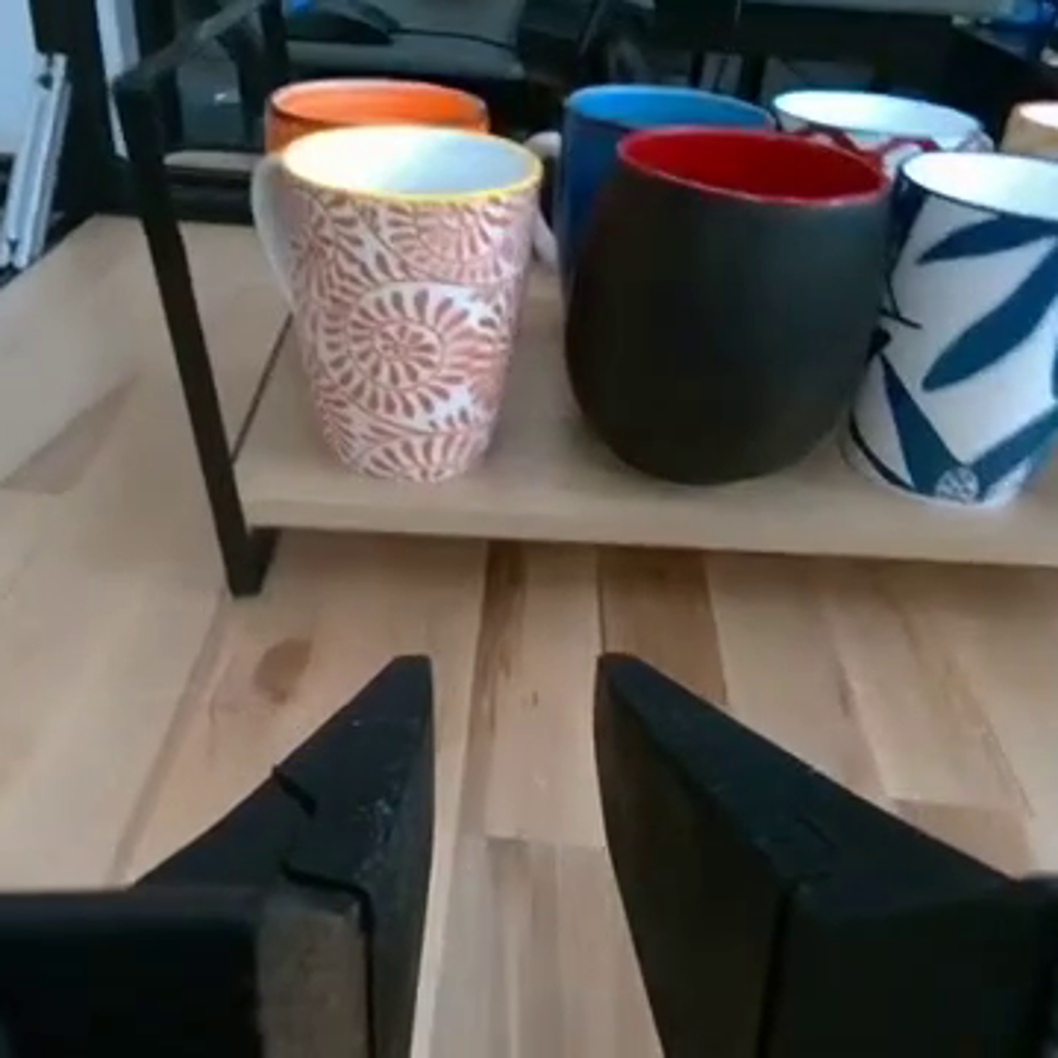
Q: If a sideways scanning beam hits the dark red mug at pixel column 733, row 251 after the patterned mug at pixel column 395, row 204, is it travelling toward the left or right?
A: right
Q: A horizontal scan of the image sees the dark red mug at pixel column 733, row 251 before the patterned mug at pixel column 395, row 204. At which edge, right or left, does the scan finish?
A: left
